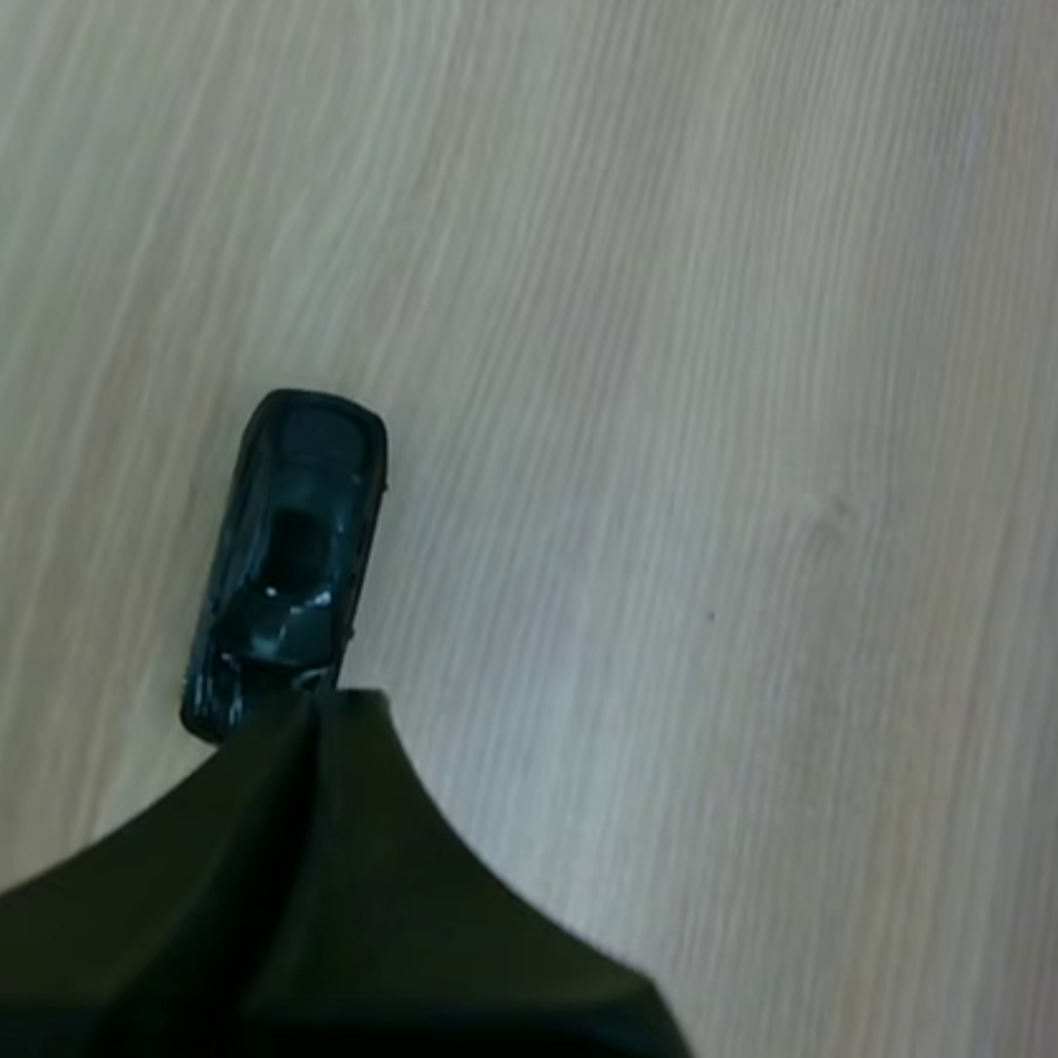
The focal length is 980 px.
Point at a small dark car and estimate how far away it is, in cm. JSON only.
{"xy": [311, 465], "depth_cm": 17.9}
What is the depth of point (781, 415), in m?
0.232
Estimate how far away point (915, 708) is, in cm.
23.5
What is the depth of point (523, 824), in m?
0.204
